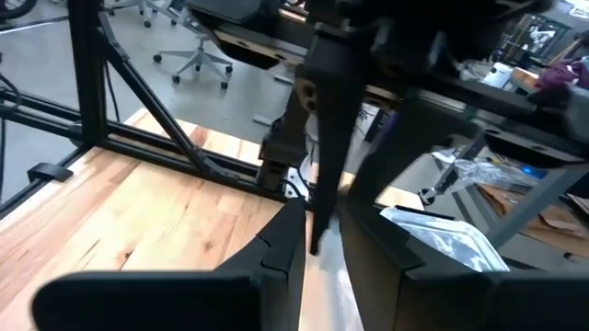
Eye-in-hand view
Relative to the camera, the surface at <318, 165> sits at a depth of 13.1 centimeters.
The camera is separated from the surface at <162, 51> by 265.3 centimeters.
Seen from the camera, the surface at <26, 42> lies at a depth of 218.6 centimeters.
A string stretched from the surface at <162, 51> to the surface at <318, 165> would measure 295.8 centimeters.
